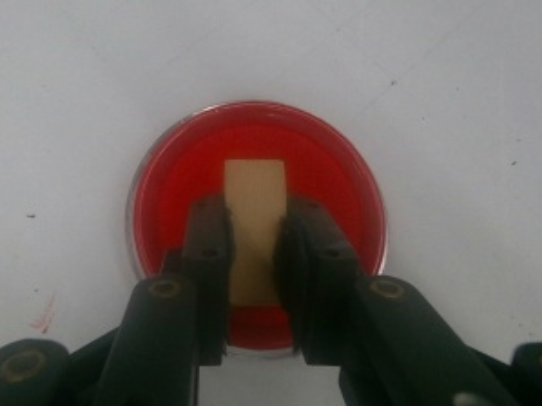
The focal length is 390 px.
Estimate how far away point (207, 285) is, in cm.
7.7
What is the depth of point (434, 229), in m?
0.136
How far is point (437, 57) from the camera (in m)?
0.153
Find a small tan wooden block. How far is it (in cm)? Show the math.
Location: (254, 176)
Opposite edges: (255, 160), (255, 305)
Apparent size = 305 - 160 = 145 px
Actual size ≈ 3.6 cm
Distance = focal length · actual size / apparent size = 390 · 3.6 / 145 = 9.7 cm
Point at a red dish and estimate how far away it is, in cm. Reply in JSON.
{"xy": [251, 129], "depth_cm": 12.5}
